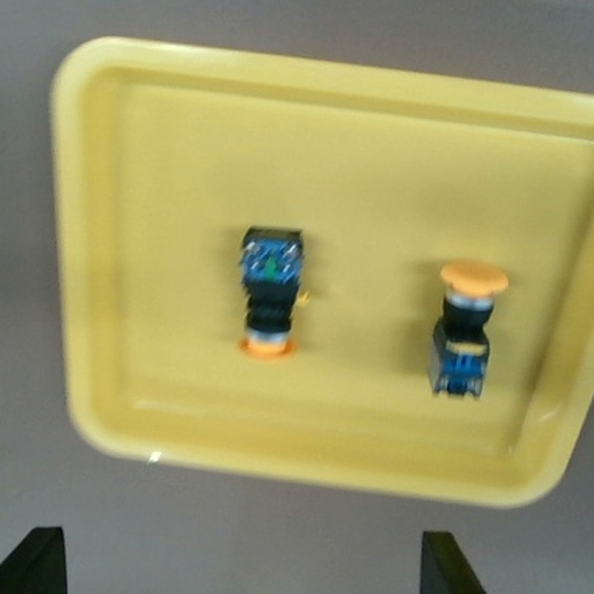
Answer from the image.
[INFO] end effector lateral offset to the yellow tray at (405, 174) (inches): right by 3
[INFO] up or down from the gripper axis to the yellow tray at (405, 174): up
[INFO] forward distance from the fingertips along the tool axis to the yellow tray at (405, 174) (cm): 20
